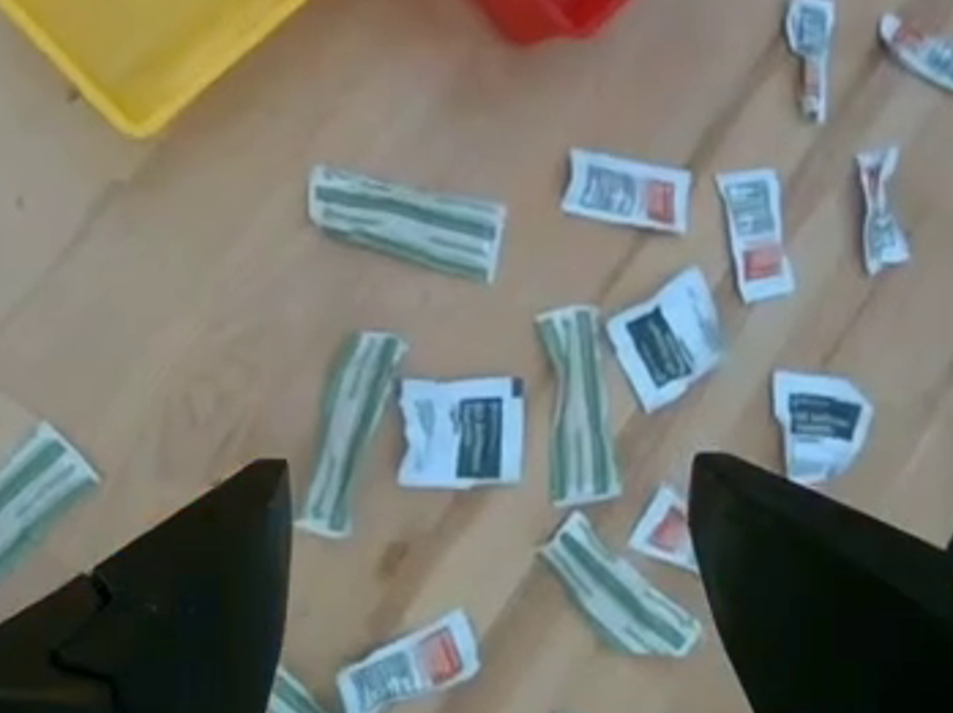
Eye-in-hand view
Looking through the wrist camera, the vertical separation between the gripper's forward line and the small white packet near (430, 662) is 20.2 centimetres down.
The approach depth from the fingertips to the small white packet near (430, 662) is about 20.5 centimetres.
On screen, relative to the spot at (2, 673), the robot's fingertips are higher.
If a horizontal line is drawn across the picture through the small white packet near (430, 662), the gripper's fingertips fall above it.
